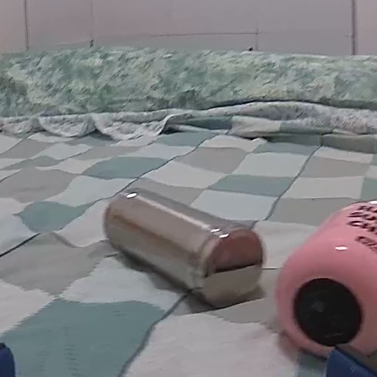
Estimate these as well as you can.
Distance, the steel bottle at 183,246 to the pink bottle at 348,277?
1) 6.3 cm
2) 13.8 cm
2
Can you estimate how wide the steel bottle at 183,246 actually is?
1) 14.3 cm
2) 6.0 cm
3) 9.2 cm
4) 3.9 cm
2
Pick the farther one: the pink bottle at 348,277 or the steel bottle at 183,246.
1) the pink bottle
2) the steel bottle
2
